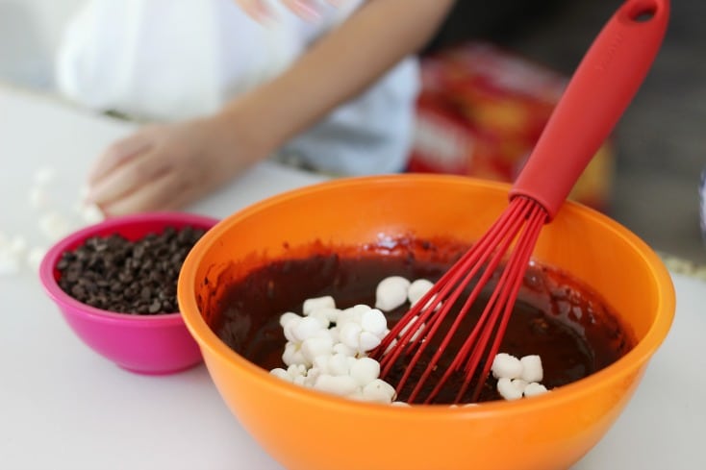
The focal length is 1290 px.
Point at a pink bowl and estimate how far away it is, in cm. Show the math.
Location: (122, 328)
Edges: (95, 224), (153, 374)
Size in the image = sqrt((153 - 95)^2 + (374 - 224)^2) = 161 px
Actual size ≈ 8.5 cm
Depth = focal length * actual size / size in the image = 1290 * 8.5 / 161 = 68.1 cm
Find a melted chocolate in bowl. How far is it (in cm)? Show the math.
Location: (356, 282)
Edges: (221, 293), (629, 332)
Size in the image = sqrt((629 - 221)^2 + (332 - 293)^2) = 410 px
Actual size ≈ 21.7 cm
Depth = focal length * actual size / size in the image = 1290 * 21.7 / 410 = 68.3 cm
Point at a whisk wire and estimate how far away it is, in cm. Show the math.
Location: (452, 289)
Edges: (396, 389), (537, 205)
Size in the image = sqrt((537 - 396)^2 + (389 - 205)^2) = 232 px
Actual size ≈ 11.7 cm
Depth = focal length * actual size / size in the image = 1290 * 11.7 / 232 = 65.1 cm
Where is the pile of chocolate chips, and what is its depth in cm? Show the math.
Location: (128, 271)
Edges: (59, 283), (205, 231)
Size in the image = sqrt((205 - 59)^2 + (283 - 231)^2) = 155 px
Actual size ≈ 8.6 cm
Depth = focal length * actual size / size in the image = 1290 * 8.6 / 155 = 71.6 cm
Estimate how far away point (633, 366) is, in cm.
56.2
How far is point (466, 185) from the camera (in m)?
0.711
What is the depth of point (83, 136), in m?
0.984
